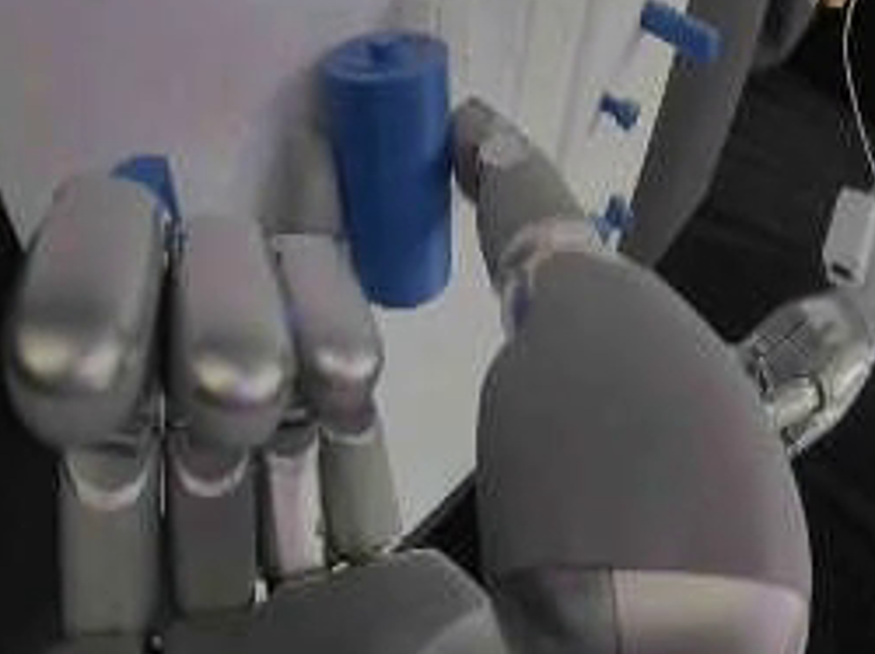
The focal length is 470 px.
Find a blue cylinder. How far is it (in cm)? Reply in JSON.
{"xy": [383, 96], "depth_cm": 10.1}
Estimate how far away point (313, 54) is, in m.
0.112
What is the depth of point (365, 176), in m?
0.114
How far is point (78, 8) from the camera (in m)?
0.071
